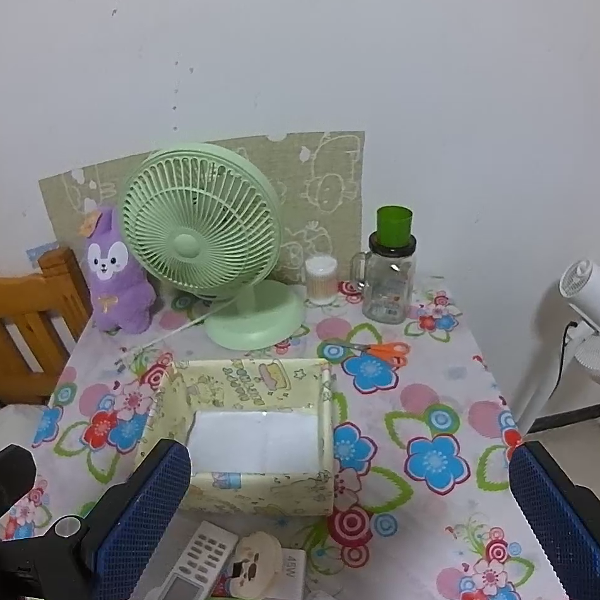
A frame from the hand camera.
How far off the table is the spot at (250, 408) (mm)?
23

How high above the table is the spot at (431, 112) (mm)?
317

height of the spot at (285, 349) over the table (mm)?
0

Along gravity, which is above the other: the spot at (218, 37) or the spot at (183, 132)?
spot at (218, 37)

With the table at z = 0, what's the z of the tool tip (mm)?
300

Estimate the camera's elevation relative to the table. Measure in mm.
413

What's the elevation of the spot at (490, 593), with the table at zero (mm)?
0

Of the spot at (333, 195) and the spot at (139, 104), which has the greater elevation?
spot at (139, 104)

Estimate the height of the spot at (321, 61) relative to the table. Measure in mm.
401

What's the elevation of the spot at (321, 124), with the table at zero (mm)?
295

